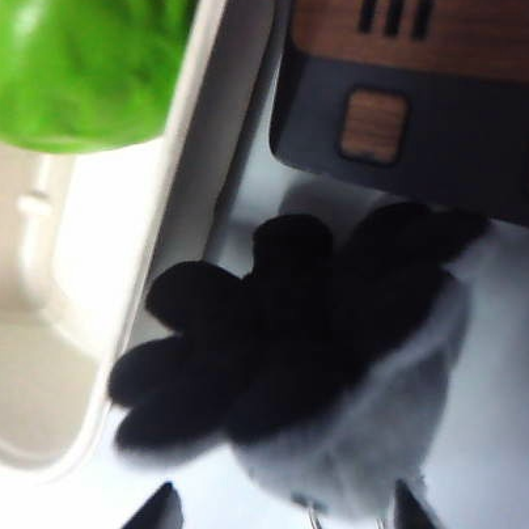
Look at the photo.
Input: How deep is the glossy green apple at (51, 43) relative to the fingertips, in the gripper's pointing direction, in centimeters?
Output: The glossy green apple at (51, 43): 6.2 cm.
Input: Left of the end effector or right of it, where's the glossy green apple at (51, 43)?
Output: Left for the glossy green apple at (51, 43).
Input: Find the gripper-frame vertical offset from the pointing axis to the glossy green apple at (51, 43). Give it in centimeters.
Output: Just 5.5 cm up.
